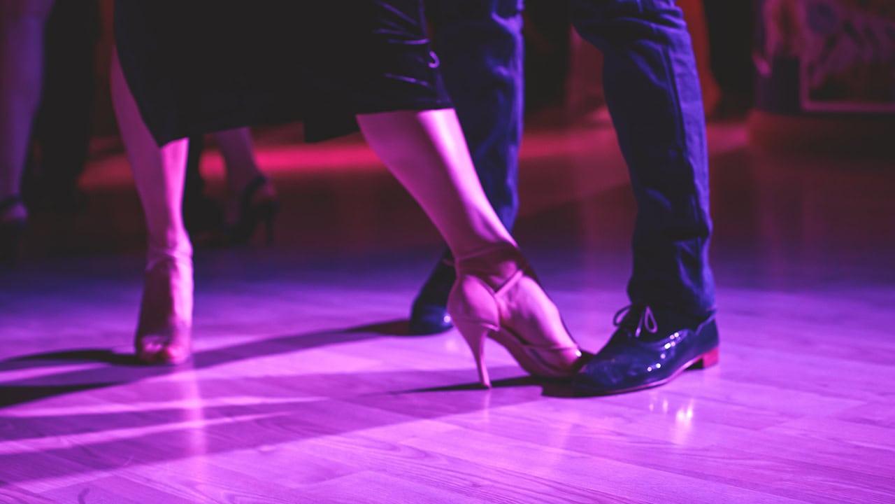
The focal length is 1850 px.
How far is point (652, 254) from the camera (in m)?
3.055
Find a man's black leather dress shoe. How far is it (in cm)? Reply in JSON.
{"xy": [649, 351], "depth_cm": 299.2}
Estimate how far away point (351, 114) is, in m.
2.943
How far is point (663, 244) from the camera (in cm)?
303.7
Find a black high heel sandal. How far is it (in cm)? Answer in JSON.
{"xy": [253, 214], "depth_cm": 465.4}
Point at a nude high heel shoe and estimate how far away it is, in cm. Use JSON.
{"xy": [510, 316], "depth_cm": 299.4}
